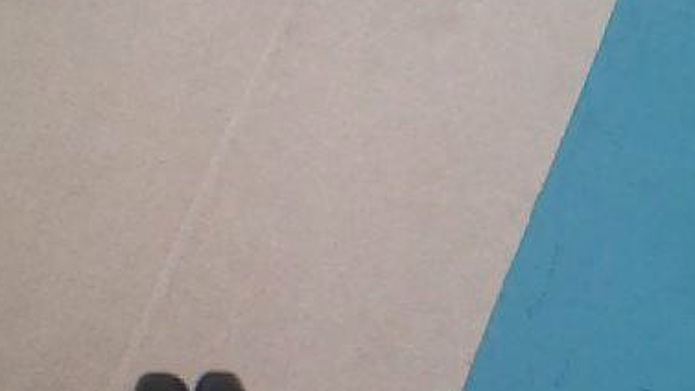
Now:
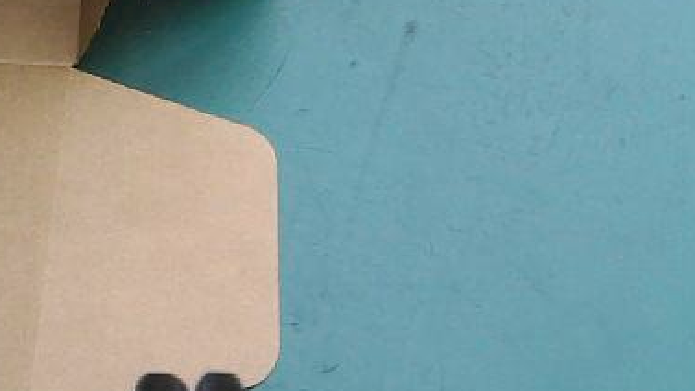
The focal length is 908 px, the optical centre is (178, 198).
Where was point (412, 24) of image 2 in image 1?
out of view
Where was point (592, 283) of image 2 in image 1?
out of view
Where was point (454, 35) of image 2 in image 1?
out of view
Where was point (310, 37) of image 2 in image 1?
out of view
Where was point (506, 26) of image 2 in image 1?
out of view
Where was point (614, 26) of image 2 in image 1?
out of view
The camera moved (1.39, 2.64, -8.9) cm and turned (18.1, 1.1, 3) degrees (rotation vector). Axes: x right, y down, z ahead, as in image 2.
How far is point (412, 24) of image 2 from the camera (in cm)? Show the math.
Same point in image 1: out of view, so can't triangulate
Depth by eye ≈ 45.9 cm
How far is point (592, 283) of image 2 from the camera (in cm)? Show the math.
Same point in image 1: out of view, so can't triangulate
Depth by eye ≈ 39.4 cm
